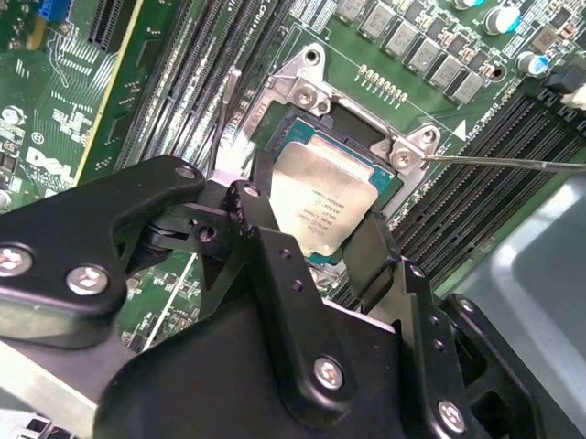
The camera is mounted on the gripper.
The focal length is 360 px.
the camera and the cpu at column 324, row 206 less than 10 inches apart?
yes
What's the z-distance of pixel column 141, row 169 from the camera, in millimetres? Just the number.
95
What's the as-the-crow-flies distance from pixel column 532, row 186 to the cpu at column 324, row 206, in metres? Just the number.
0.092
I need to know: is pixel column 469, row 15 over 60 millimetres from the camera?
yes
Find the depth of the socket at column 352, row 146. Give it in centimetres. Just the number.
14.7
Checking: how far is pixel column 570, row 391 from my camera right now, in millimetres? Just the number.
118
